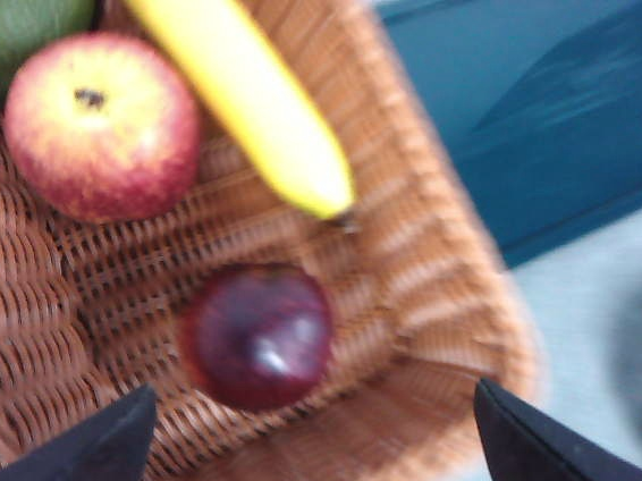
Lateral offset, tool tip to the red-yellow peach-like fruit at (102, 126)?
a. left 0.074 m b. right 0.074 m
a
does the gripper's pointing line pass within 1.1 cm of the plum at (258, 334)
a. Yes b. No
b
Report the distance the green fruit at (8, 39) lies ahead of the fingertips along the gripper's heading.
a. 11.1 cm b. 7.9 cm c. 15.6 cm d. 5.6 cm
a
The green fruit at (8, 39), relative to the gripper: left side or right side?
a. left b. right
a
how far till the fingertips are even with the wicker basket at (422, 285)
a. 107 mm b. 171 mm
a
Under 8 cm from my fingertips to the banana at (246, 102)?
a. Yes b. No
b
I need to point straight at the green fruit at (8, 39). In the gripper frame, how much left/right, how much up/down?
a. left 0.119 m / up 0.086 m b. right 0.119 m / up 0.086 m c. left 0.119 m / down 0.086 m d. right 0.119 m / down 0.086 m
a
